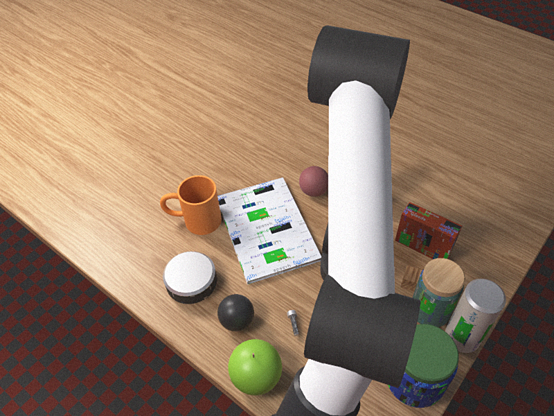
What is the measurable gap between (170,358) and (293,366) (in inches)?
36.25

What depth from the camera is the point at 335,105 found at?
451mm

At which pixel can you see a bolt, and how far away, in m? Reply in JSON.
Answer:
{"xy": [292, 317], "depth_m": 0.839}

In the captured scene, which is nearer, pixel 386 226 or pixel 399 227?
pixel 386 226

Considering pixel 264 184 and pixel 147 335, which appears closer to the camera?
pixel 264 184

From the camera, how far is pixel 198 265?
87.4 cm

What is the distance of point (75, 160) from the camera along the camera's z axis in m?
1.080

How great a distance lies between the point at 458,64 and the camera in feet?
4.064

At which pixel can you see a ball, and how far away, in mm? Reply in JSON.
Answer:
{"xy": [314, 181], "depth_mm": 962}

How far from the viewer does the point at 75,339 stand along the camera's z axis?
167.3 cm

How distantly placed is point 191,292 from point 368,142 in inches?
19.69

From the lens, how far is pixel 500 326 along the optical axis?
166.0cm

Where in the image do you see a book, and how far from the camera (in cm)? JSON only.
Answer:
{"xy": [267, 230], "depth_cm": 94.5}

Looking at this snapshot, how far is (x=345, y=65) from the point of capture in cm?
44.3

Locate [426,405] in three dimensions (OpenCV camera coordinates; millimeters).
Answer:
(209, 276, 747)

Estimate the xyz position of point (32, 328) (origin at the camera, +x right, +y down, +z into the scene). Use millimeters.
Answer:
(-776, 383, 1699)

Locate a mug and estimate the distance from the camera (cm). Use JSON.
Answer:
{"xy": [196, 213], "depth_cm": 90.8}

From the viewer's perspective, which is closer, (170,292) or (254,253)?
(170,292)

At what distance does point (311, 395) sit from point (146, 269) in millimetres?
548

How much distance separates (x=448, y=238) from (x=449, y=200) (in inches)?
6.21

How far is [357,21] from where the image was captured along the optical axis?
135.8cm
